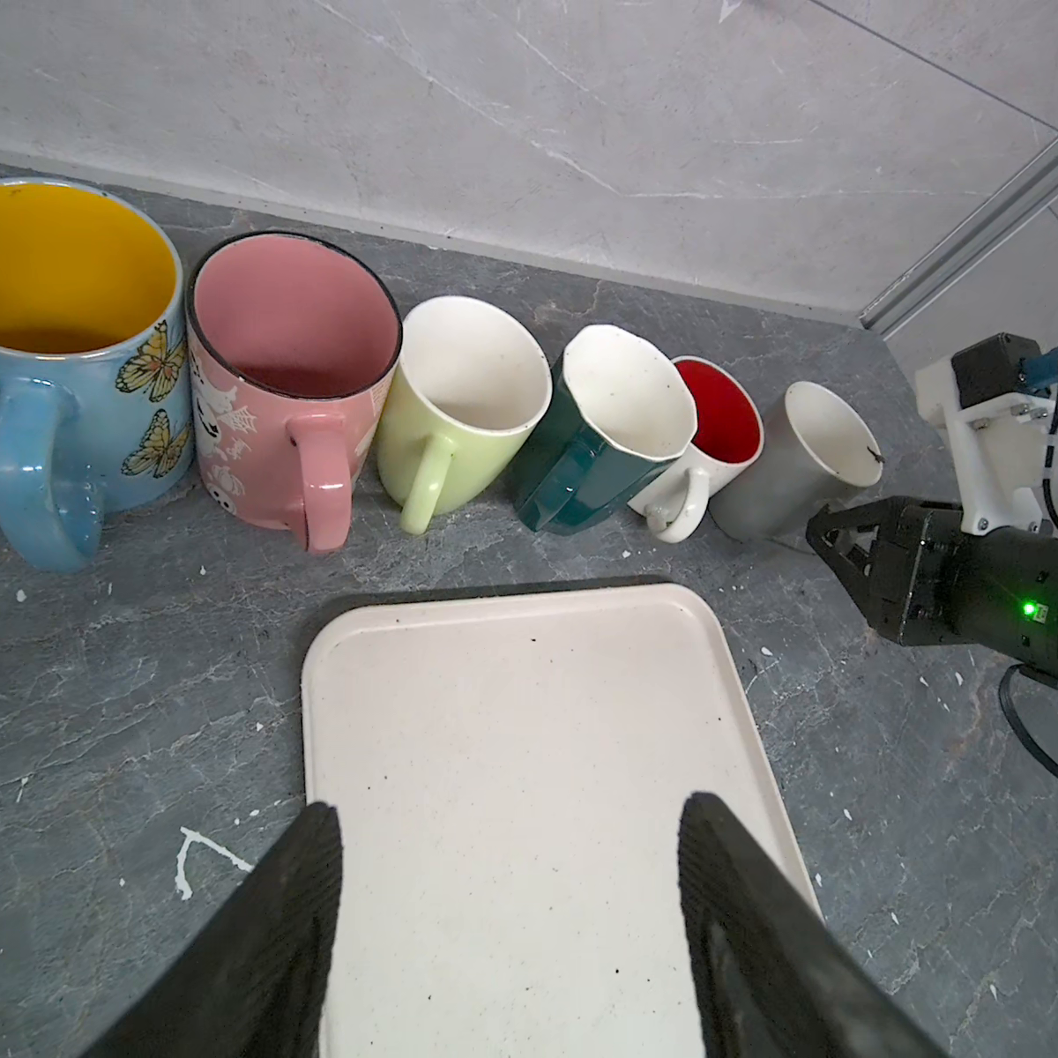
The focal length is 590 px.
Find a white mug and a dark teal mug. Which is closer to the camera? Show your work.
White mug: pixel (734, 420), depth ≈ 42.1 cm
Dark teal mug: pixel (587, 482), depth ≈ 32.4 cm
Compare the depths: 32.4 < 42.1
Answer: dark teal mug
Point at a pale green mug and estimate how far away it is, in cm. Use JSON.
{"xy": [470, 394], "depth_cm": 34.4}
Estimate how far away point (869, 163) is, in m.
0.567
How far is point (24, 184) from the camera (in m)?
0.229
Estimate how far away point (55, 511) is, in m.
0.211
